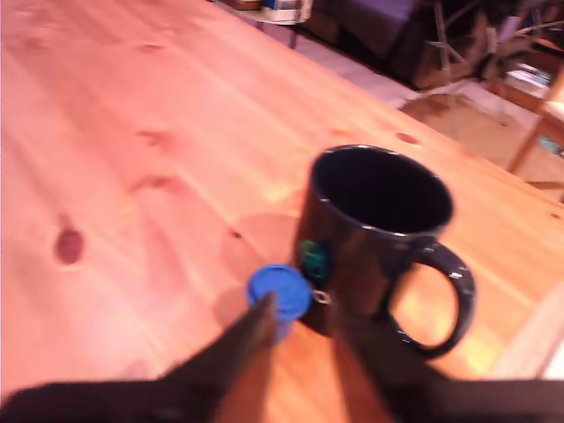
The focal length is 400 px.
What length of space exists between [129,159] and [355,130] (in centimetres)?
25.5

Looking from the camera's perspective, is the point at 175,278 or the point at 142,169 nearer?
the point at 175,278

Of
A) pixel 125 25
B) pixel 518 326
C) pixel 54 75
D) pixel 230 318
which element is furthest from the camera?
pixel 125 25

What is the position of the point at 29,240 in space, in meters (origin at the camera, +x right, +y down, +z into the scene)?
(-0.173, 0.017, 0.271)

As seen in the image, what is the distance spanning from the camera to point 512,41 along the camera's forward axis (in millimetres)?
1966

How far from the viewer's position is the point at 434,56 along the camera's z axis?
7.982ft

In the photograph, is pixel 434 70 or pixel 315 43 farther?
pixel 315 43

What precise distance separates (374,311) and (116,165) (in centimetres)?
24.7

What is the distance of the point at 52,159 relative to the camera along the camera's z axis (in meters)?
0.336

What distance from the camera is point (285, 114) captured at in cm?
47.1

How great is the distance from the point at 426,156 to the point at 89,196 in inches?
13.76

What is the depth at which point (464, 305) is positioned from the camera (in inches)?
8.18

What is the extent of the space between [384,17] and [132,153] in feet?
8.372

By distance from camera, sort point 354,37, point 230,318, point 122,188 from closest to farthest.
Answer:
1. point 230,318
2. point 122,188
3. point 354,37

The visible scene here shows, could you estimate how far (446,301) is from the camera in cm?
29.6

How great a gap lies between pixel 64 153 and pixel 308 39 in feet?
9.592

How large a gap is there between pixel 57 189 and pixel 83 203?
0.084 feet

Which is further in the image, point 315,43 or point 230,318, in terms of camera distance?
point 315,43

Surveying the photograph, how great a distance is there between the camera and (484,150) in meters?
2.102

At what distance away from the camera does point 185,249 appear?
289mm

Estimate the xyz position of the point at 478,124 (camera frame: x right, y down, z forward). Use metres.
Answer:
(1.131, -0.530, 2.338)

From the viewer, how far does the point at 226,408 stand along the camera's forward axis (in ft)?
0.238

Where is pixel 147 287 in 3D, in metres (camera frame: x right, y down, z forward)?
(-0.089, 0.047, 0.260)
